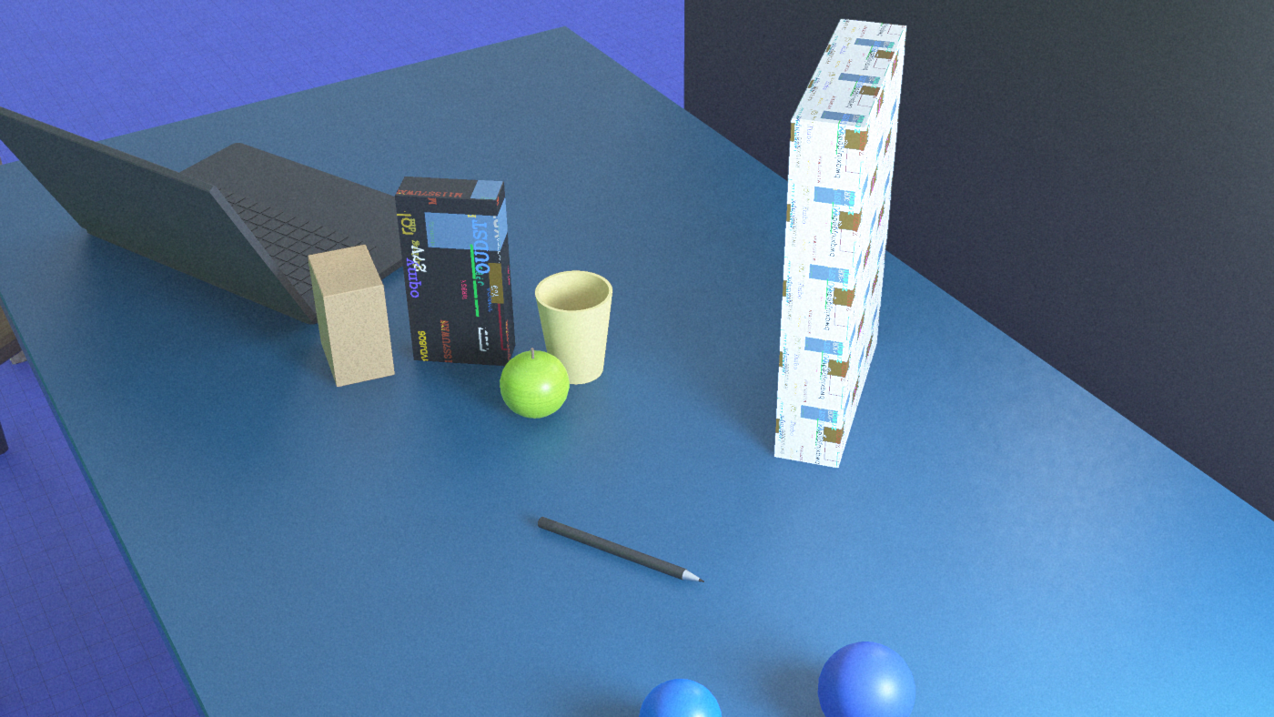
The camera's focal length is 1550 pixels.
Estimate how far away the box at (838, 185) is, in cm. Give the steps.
Actual span ≈ 37.2 cm
Endpoints: (812, 462), (854, 20)
Span in pixels = √((854 - 812)² + (462 - 20)²) = 444 px
Depth = focal length · actual span / span in pixels = 1550 · 37.2 / 444 = 129.9 cm
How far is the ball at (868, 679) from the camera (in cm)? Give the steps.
Actual span ≈ 6.3 cm
Endpoints: (819, 679), (913, 679)
Span in pixels = 913 - 819 = 94 px
Depth = focal length · actual span / span in pixels = 1550 · 6.3 / 94 = 103.9 cm
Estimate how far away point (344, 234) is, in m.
1.625
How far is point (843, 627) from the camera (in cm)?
116.6
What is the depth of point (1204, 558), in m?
1.223
